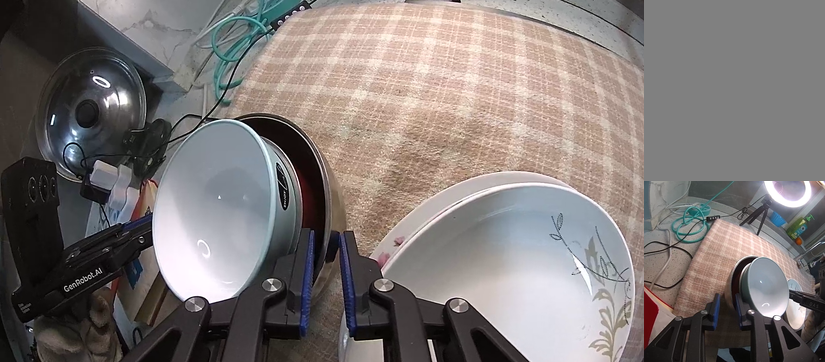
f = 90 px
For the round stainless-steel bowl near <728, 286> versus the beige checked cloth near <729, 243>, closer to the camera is the round stainless-steel bowl.
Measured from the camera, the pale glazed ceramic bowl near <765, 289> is 0.14 m away.
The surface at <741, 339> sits 0.16 m from the camera.
